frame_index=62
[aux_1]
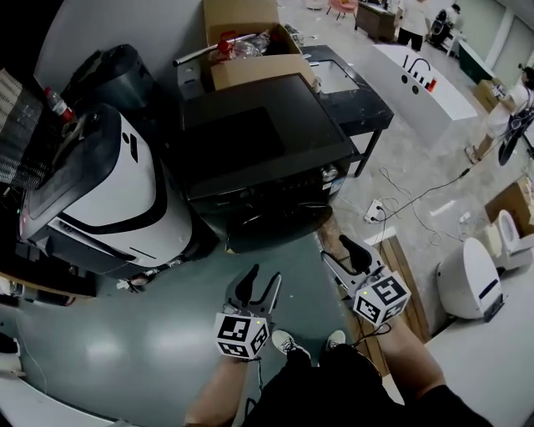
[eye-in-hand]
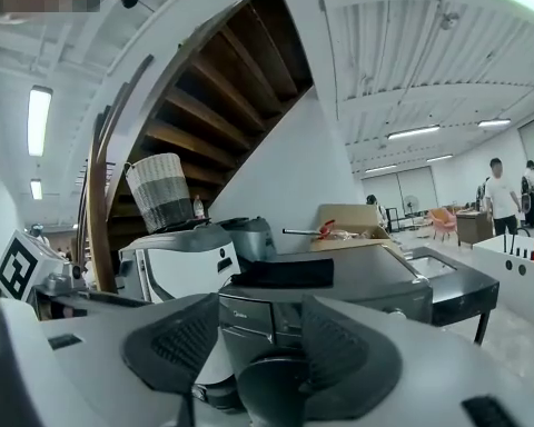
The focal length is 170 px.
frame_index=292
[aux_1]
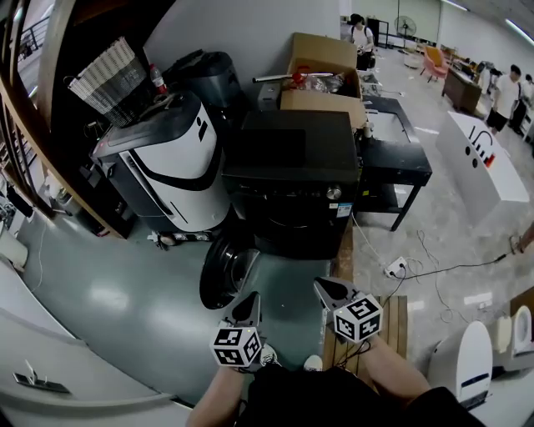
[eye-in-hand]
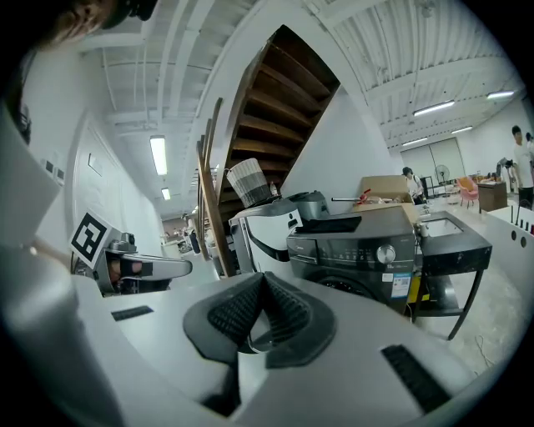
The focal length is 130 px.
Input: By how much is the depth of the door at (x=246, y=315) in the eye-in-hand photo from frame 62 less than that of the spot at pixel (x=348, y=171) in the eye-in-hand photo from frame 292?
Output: 115 cm.
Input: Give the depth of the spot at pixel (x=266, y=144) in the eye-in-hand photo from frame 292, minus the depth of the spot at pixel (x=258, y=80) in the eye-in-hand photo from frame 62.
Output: 37 cm.
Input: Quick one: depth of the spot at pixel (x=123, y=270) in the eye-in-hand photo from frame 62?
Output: 80 cm.
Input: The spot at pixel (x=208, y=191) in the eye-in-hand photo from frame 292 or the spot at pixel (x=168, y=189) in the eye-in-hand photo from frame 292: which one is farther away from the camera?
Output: The spot at pixel (x=168, y=189) in the eye-in-hand photo from frame 292.
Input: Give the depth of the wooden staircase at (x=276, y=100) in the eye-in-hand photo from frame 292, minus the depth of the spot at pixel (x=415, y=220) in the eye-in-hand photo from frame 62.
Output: -331 cm.
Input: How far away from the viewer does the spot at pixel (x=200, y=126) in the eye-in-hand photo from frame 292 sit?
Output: 148 cm.
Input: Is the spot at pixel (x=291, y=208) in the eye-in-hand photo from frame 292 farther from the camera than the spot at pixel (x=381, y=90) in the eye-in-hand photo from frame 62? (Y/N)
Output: N.
